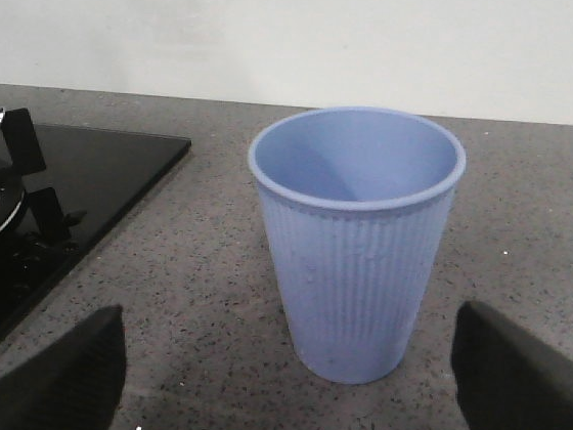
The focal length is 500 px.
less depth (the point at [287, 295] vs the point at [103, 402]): point at [103, 402]
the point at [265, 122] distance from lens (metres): 0.476
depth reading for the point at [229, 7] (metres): 0.472
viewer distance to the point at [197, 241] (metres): 0.329
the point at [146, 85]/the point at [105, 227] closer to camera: point at [105, 227]
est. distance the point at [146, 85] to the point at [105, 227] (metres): 0.258
